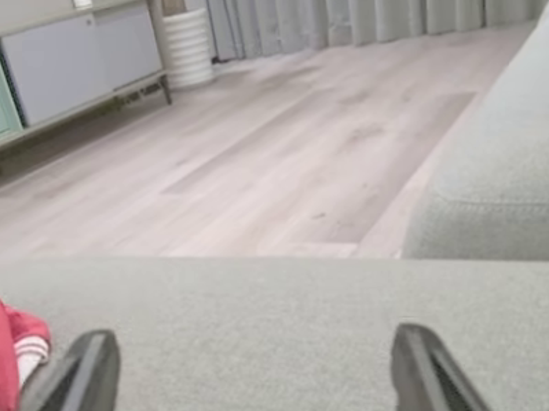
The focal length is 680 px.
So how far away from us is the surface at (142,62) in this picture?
The depth is 3.116 m.
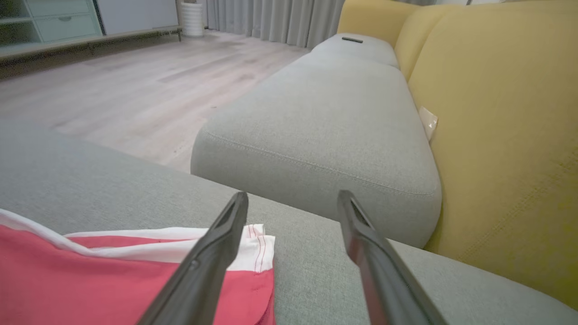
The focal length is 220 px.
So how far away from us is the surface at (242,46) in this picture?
The depth is 2.705 m.
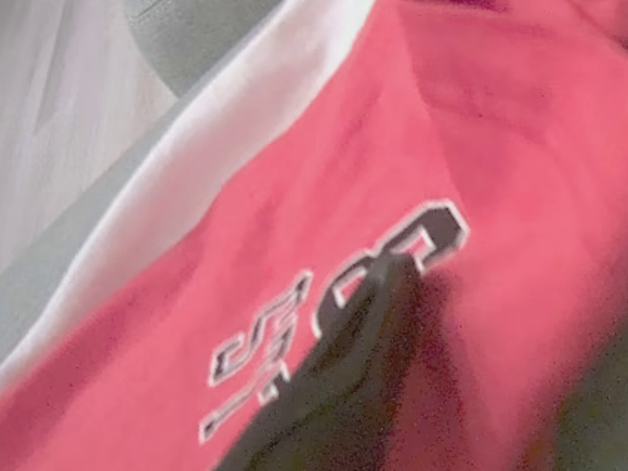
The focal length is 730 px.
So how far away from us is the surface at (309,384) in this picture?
The depth is 0.089 m.
